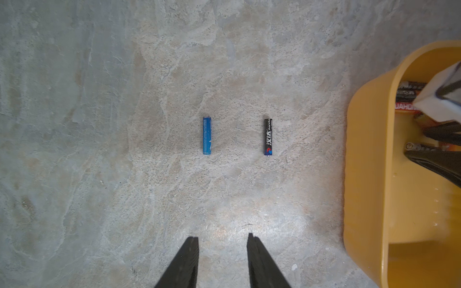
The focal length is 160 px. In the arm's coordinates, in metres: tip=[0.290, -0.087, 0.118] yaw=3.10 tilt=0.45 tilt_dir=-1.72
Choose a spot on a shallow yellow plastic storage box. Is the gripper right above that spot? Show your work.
Shallow yellow plastic storage box: at (402, 203)
Spot straight below the gripper: (221, 189)
Offset right in the picture ≈ 0.236 m
Offset up in the picture ≈ -0.018 m
Picture right, in the arm's axes = (cos(yaw), sin(yaw)) = (cos(3.10), sin(3.10)) = (-0.999, 0.042)
Picture up, in the arm's axes = (-sin(yaw), cos(yaw)) = (-0.042, -0.999)
Move = offset right × picture right + offset up × picture up = 0.236 × (-0.999, 0.042) + (-0.018) × (-0.042, -0.999) = (-0.235, 0.028) m
New position = tip + move = (0.290, -0.087) + (-0.235, 0.028) = (0.055, -0.059) m
Length of the move = √((-0.235)² + 0.028²) = 0.237 m
Lined up (within 0.02 m)? 0.237 ≥ 0.02, so no
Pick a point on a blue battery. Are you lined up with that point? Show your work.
Blue battery: at (207, 119)
Spot straight below the gripper: (221, 189)
Offset right in the picture ≈ -0.016 m
Offset up in the picture ≈ 0.080 m
Picture right, in the arm's axes = (cos(yaw), sin(yaw)) = (cos(3.10), sin(3.10)) = (-0.999, 0.042)
Picture up, in the arm's axes = (-sin(yaw), cos(yaw)) = (-0.042, -0.999)
Move = offset right × picture right + offset up × picture up = -0.016 × (-0.999, 0.042) + 0.080 × (-0.042, -0.999) = (0.013, -0.081) m
New position = tip + move = (0.290, -0.087) + (0.013, -0.081) = (0.303, -0.168) m
Length of the move = √(0.013² + (-0.081)²) = 0.082 m
Lined up (within 0.02 m)? 0.082 ≥ 0.02, so no
